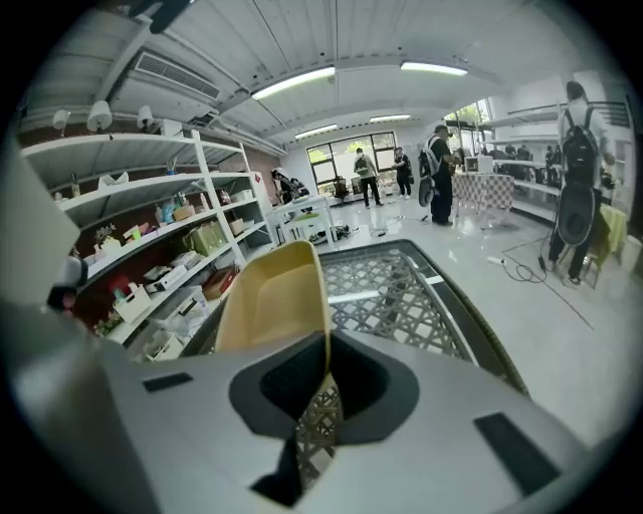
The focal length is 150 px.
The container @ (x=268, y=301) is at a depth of 16.8cm.
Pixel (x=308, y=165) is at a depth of 507.4cm.
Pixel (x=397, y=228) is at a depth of 234.2cm.
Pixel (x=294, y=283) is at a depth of 17.3cm.
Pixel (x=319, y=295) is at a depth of 15.4cm.
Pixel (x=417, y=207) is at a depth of 319.0cm.
